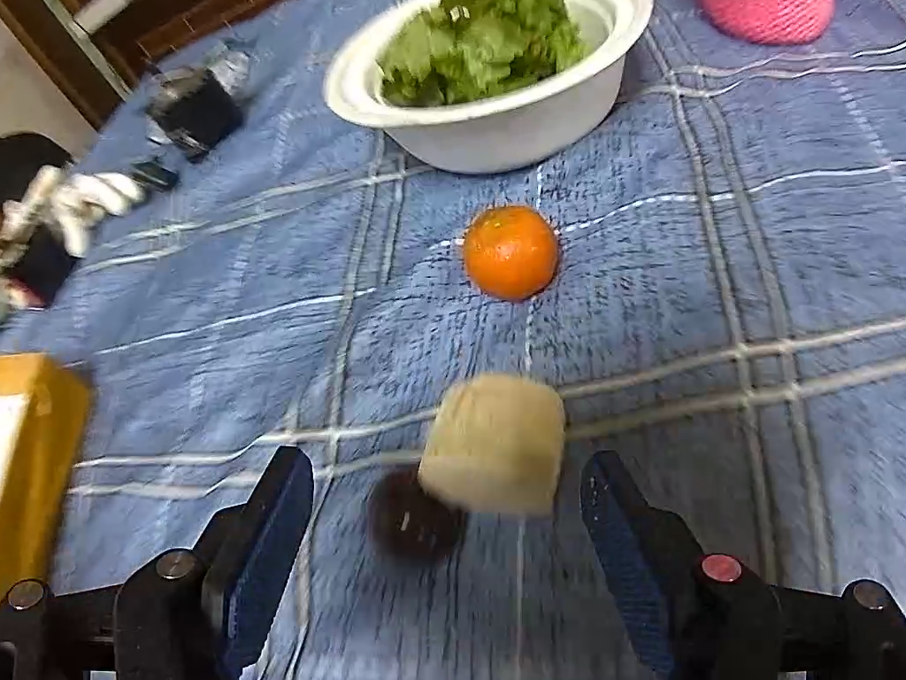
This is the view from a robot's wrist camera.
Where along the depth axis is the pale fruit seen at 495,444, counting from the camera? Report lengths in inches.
5.3 inches
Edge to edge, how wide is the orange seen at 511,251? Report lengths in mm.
34 millimeters
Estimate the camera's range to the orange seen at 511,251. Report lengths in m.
0.179 meters
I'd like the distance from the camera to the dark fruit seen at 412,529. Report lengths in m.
0.142 meters
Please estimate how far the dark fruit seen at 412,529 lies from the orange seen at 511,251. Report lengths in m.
0.093 meters
